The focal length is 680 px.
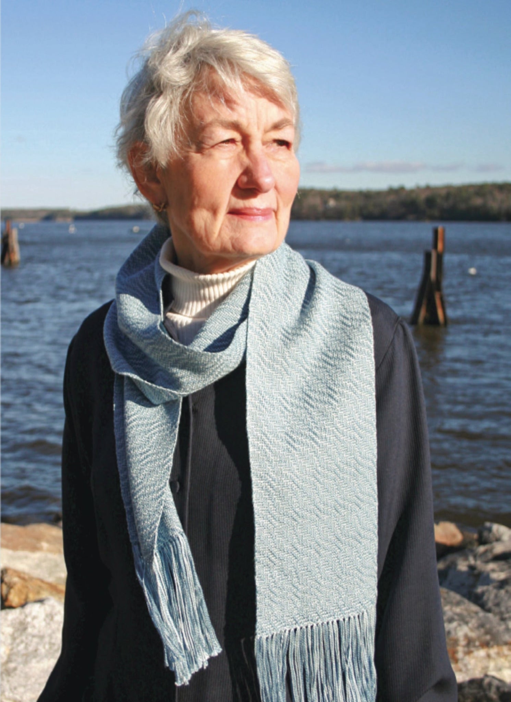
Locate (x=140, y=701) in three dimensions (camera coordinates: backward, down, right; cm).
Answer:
(-185, 95, -31)

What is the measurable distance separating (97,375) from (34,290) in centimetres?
2512

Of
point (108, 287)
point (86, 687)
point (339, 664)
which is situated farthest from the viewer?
point (108, 287)

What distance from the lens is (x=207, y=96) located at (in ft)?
6.01

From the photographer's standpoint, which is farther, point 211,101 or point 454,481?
point 454,481

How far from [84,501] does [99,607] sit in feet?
1.08

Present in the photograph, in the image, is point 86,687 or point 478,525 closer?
point 86,687

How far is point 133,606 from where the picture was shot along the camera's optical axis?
1888 millimetres

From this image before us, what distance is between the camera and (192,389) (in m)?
1.84

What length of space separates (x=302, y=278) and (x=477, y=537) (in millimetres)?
4877

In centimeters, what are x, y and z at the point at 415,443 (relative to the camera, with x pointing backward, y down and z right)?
(-179, 24, 42)

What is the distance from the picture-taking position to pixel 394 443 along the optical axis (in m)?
1.78

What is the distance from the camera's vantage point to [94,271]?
1359 inches

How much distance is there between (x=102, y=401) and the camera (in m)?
2.05

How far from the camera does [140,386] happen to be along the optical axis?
6.35 feet

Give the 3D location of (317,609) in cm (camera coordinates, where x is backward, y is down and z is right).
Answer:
(-174, 66, 16)

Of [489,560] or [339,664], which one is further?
[489,560]

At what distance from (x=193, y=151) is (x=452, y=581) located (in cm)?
419

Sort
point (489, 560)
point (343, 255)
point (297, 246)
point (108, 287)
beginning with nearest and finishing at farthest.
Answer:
point (489, 560), point (108, 287), point (343, 255), point (297, 246)

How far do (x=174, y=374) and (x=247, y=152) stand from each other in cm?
63

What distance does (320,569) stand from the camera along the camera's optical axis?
1750 mm

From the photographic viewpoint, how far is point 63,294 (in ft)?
79.6

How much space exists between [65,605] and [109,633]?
0.94 feet
